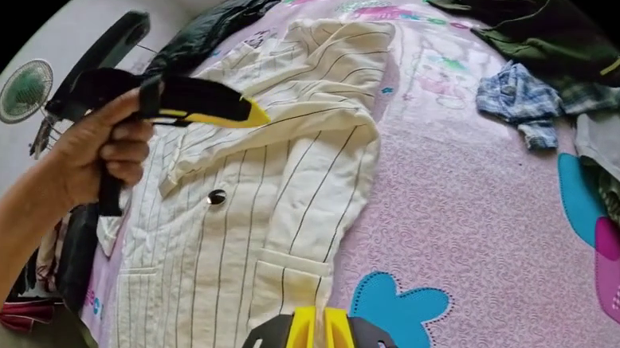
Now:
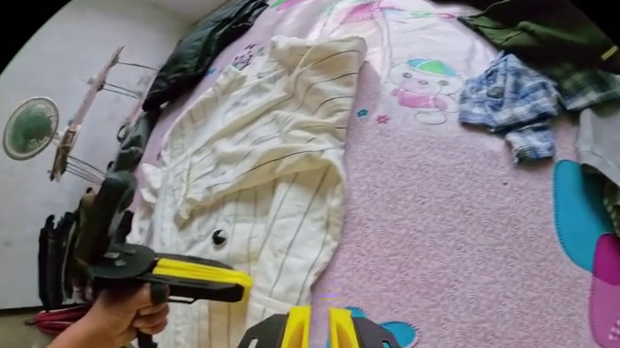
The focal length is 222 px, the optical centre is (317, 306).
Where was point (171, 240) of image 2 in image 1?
[153, 211]
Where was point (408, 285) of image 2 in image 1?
[440, 249]
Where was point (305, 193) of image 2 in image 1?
[330, 150]
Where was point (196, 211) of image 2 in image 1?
[187, 177]
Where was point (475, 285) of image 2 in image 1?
[503, 252]
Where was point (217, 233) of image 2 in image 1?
[216, 192]
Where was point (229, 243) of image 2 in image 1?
[229, 203]
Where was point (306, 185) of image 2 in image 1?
[331, 143]
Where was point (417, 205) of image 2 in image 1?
[444, 174]
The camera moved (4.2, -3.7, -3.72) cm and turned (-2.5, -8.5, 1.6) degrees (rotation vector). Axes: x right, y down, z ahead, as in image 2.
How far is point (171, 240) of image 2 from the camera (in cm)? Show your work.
Match in image 1: (153, 211)
Lens distortion: too large to triangulate
Estimated depth ≈ 32.6 cm
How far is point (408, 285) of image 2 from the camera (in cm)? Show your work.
Match in image 1: (440, 249)
Lens distortion: too large to triangulate
Estimated depth ≈ 17.6 cm
